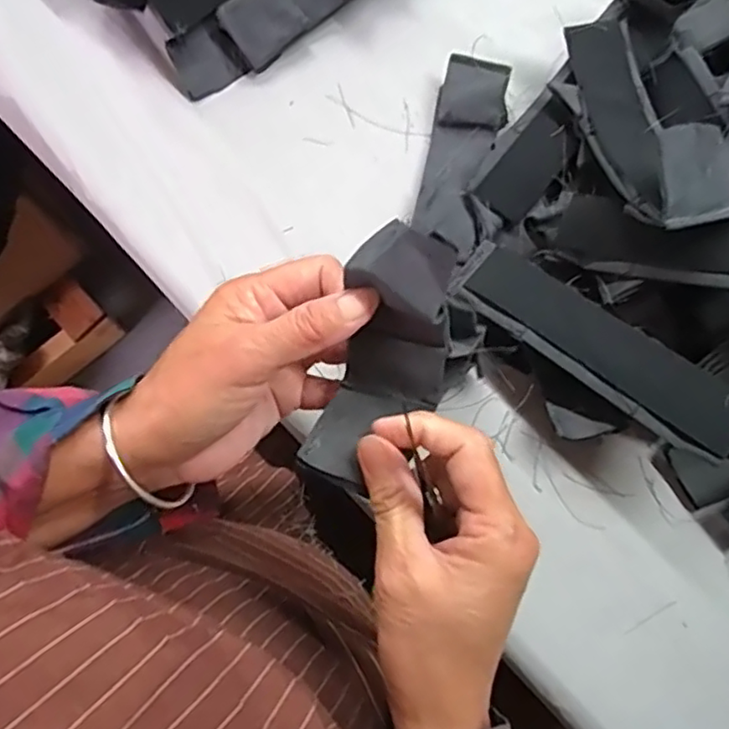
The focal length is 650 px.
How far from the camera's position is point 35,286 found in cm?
112.3

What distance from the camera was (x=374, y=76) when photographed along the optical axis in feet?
1.580

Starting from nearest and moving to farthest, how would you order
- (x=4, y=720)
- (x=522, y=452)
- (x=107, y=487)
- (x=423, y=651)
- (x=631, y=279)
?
(x=4, y=720)
(x=423, y=651)
(x=107, y=487)
(x=631, y=279)
(x=522, y=452)

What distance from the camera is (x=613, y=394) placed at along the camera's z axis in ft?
1.221

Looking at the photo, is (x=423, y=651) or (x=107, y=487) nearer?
(x=423, y=651)

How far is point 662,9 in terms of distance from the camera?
42.3cm

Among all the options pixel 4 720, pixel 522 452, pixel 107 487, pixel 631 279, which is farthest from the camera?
pixel 522 452

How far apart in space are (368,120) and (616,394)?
26.7 centimetres

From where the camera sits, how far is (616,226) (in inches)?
15.76

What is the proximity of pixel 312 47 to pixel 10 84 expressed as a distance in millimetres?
223

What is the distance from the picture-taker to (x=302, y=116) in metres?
0.484

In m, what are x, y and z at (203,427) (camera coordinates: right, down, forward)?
(-0.065, 0.026, 0.265)

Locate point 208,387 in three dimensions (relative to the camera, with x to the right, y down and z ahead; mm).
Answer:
(-61, 9, 257)

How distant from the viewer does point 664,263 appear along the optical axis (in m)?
0.370

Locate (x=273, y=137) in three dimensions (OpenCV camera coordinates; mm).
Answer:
(-66, -167, 483)

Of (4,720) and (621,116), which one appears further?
(621,116)

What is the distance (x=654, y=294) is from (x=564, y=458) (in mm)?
120

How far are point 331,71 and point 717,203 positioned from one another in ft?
0.949

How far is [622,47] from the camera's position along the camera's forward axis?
0.433m

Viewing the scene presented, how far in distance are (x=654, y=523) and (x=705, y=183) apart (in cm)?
21.3

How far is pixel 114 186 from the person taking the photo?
0.477m

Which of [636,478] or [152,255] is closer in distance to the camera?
[636,478]

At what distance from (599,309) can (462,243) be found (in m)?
0.104
